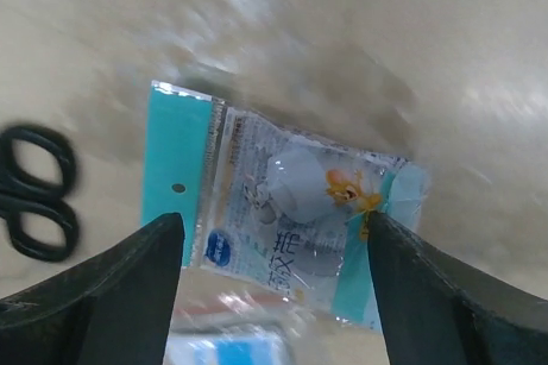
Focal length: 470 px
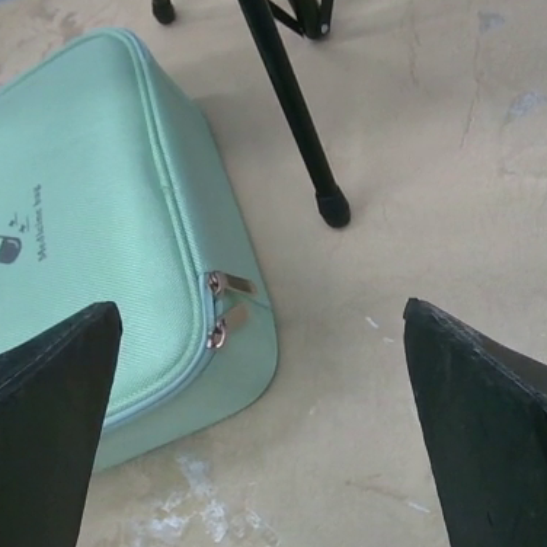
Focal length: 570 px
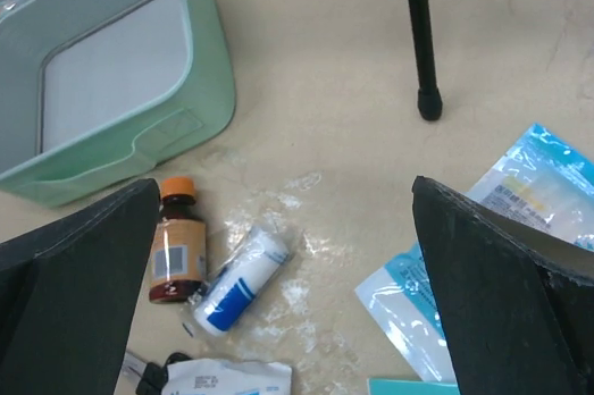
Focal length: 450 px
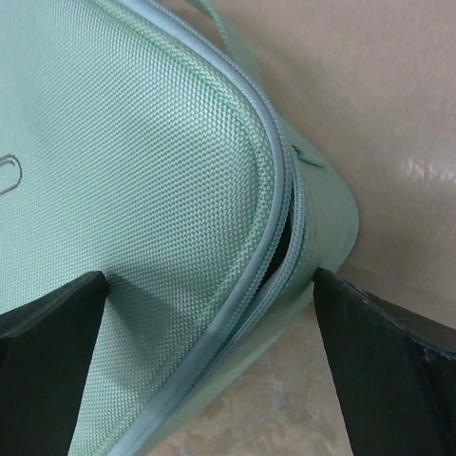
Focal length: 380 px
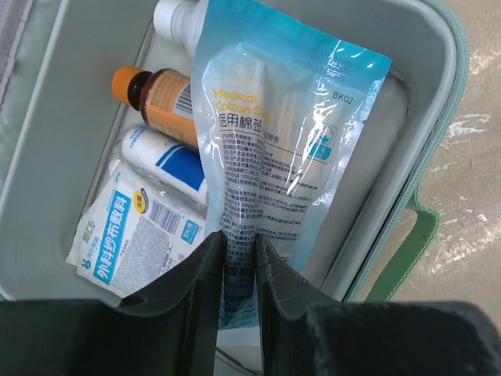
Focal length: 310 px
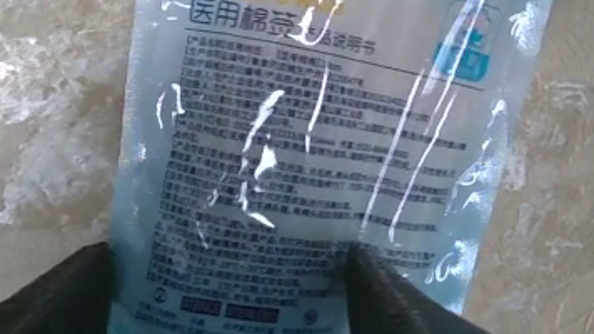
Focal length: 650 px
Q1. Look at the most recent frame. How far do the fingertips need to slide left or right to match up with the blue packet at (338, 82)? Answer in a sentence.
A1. The left/right gap between the gripper fingers and the blue packet at (338, 82) measures 0.024 m to the right.

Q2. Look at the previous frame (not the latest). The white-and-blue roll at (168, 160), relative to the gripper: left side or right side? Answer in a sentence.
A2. With the gripper as reference, the white-and-blue roll at (168, 160) sits to the left.

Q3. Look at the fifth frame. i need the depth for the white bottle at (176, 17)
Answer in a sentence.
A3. From where the picture was taken, the white bottle at (176, 17) is about 0.201 m away.

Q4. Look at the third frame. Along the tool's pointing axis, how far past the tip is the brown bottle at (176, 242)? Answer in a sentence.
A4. Moving straight along its axis, the tool tip reaches the level of the brown bottle at (176, 242) after 0.075 m.

